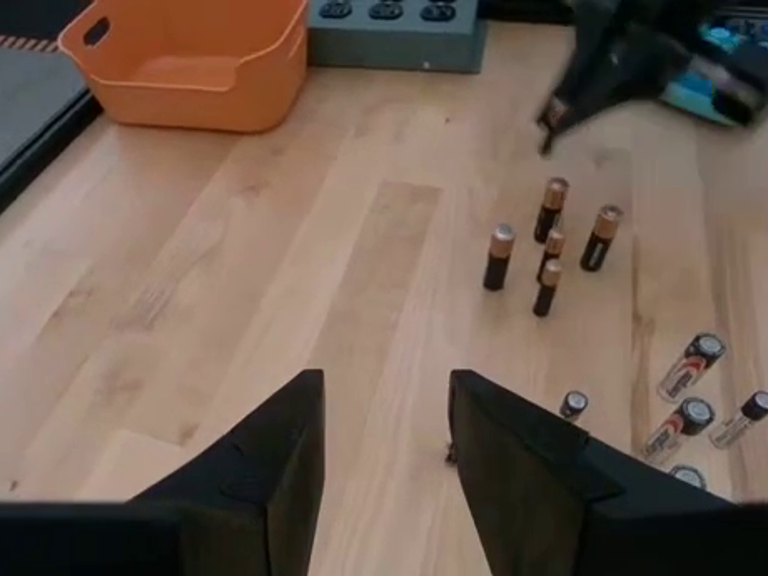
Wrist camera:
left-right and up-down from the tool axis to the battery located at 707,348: Right by 169 millimetres, down by 54 millimetres.
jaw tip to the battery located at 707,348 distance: 229 millimetres.
